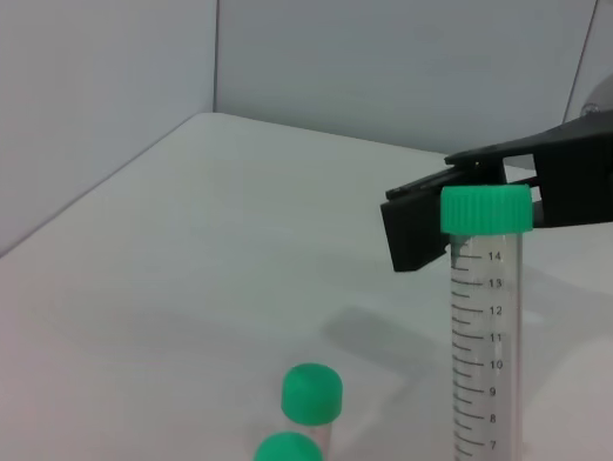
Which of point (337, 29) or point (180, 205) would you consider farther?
point (337, 29)

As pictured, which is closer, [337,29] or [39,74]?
[39,74]

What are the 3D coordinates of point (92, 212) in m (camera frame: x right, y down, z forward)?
(-0.164, -0.014, 0.552)

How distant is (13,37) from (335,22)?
354mm

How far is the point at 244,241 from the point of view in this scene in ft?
1.78

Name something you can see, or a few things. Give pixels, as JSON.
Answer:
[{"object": "tube", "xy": [484, 345]}]

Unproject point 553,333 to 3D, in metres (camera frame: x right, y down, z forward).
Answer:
(0.166, 0.069, 0.485)

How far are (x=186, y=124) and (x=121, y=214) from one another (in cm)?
19.7

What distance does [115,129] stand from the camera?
587 millimetres

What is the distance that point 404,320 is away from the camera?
47.8 cm

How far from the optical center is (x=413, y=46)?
70.1 cm

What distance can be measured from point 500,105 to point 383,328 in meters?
0.34

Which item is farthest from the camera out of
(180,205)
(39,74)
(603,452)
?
(180,205)

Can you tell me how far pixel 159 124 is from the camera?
664 mm

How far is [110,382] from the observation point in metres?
0.40

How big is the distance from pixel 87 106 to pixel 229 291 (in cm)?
18.2

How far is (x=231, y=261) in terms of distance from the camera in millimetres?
516

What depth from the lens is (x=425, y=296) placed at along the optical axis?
0.51 metres
